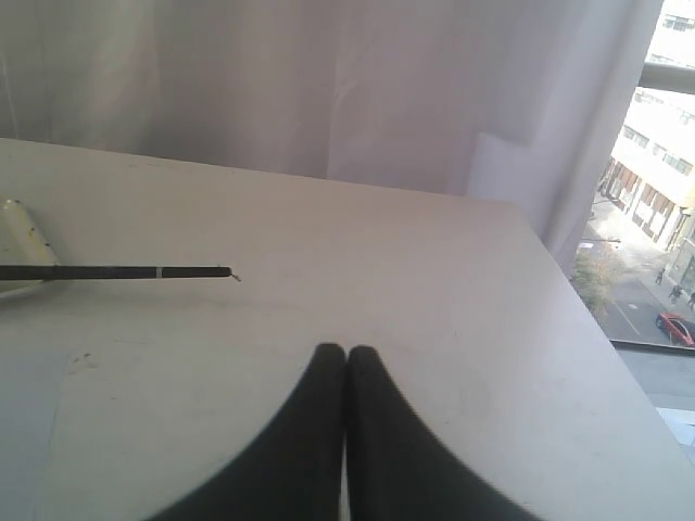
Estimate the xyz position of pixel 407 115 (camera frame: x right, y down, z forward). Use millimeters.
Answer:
(82, -160, 714)

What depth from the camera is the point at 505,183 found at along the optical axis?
75.3 centimetres

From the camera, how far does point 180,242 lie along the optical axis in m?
0.536

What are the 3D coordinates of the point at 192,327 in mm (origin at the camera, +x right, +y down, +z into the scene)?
(-120, 72, 419)

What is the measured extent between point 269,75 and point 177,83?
124mm

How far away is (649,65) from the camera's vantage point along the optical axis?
118.3cm

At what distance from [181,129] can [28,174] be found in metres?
0.195

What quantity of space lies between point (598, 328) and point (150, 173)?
1.773 feet

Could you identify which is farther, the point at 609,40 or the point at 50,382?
the point at 609,40

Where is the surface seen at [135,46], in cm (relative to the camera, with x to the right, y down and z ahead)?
(-27.1, -24.3, 69.4)

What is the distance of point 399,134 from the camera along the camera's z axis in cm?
72.7

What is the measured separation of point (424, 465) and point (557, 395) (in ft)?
1.205

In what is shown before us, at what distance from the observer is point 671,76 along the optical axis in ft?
3.911

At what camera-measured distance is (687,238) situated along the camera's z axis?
1.734 meters

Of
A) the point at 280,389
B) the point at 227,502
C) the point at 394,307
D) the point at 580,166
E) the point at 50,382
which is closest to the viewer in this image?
the point at 227,502

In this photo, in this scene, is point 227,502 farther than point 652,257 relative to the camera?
No

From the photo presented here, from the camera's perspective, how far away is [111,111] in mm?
736

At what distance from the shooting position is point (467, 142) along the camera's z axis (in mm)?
727

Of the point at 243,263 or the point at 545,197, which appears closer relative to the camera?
the point at 243,263

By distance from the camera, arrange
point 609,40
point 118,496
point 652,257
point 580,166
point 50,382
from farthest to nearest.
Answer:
point 652,257
point 580,166
point 609,40
point 50,382
point 118,496

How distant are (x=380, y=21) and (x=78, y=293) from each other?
1.514 ft

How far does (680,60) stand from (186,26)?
1.062 m

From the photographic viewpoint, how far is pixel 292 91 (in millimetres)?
708
